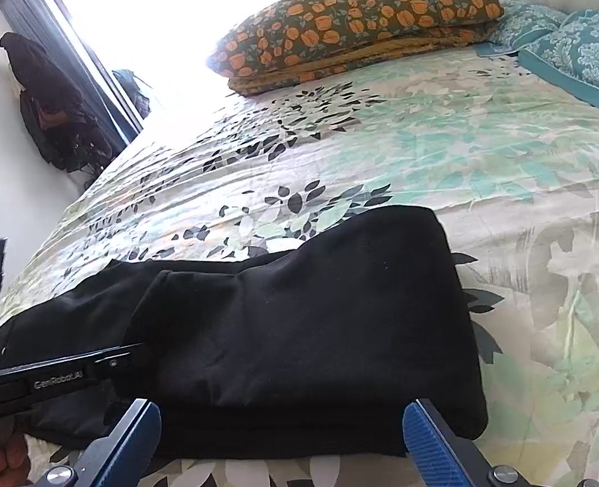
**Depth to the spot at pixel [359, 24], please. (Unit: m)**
Along the camera's viewing axis, the spot at pixel [359, 24] is 0.869 m out.

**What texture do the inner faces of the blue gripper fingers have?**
Fine ridges

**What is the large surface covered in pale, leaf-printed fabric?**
It is a bed covered with a printed sheet.

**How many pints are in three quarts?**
Six pints

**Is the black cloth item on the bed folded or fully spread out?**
Partly folded

